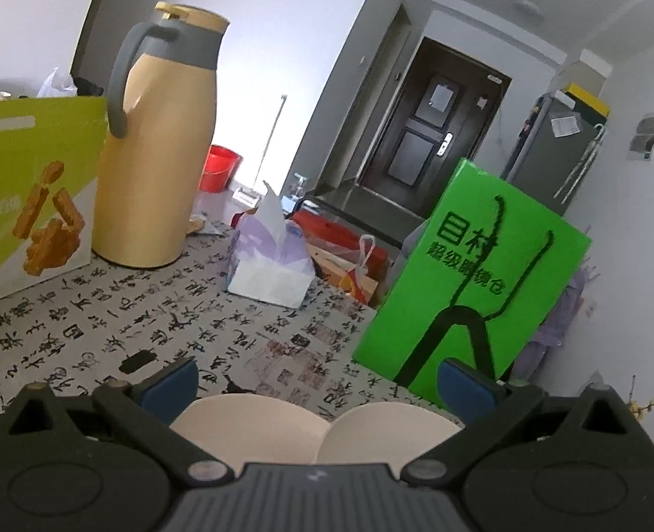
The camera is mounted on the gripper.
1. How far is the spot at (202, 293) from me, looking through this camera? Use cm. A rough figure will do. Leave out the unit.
45
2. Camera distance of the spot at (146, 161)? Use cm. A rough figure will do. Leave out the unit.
37
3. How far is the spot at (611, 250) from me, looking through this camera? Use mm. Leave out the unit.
1640
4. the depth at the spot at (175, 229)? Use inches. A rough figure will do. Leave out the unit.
18
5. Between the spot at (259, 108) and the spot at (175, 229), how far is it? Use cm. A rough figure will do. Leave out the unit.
251
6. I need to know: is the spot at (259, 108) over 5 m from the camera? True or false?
false
